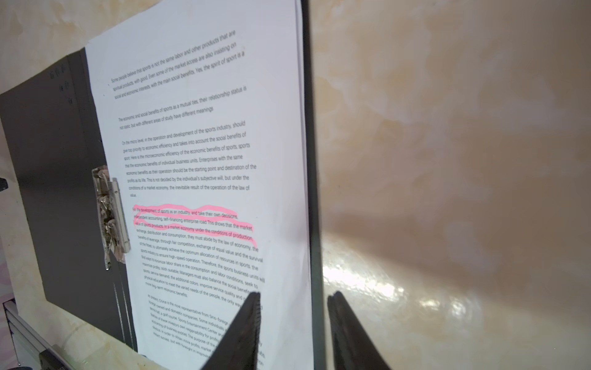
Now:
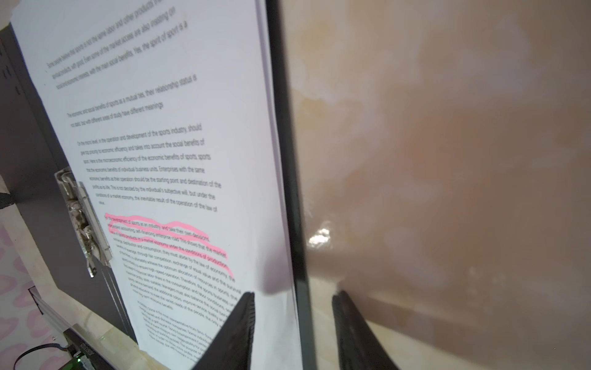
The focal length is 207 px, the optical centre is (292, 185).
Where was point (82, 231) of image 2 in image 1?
[105, 225]
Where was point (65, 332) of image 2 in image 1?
[41, 354]
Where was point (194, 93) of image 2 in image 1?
[242, 99]
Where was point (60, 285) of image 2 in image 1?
[48, 296]
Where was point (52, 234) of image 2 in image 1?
[61, 236]
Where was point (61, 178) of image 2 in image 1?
[97, 174]
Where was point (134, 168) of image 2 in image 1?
[175, 161]
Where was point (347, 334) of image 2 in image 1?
on the gripper
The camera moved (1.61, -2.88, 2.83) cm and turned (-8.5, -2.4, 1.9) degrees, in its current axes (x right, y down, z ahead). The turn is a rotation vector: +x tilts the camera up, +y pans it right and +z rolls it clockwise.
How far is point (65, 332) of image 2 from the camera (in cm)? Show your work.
Match in image 1: (41, 354)
Lens distortion: small, but non-square pixels can throw off triangulation
Depth by eye ≈ 42.8 cm
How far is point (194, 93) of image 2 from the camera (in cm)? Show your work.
Match in image 1: (242, 99)
Lens distortion: small, but non-square pixels can throw off triangulation
Depth by eye ≈ 9.5 cm
